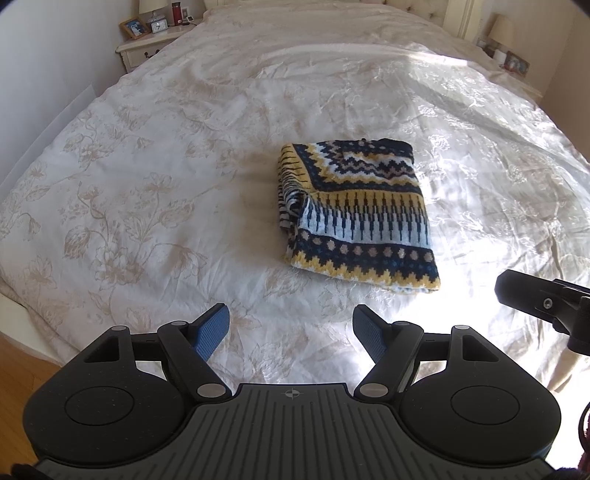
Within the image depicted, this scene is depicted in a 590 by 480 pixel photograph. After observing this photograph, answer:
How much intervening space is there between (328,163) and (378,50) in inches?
25.56

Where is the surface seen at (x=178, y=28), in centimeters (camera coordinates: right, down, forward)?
(-62.0, -118.8, 104.5)

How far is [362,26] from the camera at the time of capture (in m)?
0.850

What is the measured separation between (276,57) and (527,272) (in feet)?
2.468

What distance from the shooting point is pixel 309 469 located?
0.038 m

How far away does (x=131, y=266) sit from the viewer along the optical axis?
0.290 m

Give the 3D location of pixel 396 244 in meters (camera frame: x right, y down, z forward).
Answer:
(0.120, -0.003, 0.299)

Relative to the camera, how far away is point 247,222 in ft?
1.110

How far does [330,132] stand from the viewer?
1.417 ft

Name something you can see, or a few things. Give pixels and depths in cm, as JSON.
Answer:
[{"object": "white floral bedspread", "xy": [147, 185], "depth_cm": 34.8}, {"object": "folded knit garment", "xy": [353, 213], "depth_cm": 32.3}, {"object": "nightstand", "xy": [147, 44], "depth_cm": 105.3}]

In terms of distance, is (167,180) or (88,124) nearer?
(167,180)

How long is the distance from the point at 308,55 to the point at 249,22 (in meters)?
0.427

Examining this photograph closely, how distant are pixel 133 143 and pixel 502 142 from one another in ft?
2.554

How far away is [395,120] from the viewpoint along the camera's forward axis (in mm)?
465

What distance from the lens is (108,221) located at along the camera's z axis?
0.314 metres

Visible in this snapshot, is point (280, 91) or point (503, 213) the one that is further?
point (280, 91)

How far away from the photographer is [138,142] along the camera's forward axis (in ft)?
1.309

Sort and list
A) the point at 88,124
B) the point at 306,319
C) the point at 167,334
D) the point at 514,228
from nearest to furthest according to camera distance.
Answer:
1. the point at 167,334
2. the point at 306,319
3. the point at 514,228
4. the point at 88,124
